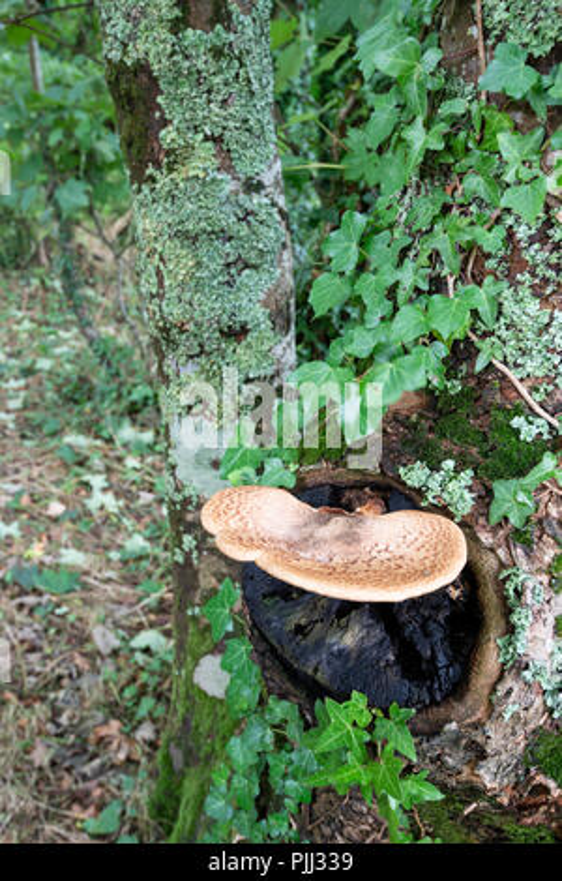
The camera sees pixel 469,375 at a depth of 646 millimeters.
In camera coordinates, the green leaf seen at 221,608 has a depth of 767 millimeters.
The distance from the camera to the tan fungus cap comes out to 615 millimeters.
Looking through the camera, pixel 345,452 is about 687 millimeters away.
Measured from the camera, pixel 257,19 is 741 millimeters away.
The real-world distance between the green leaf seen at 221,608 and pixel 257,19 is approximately 597 millimeters.
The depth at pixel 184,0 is 714 millimeters.
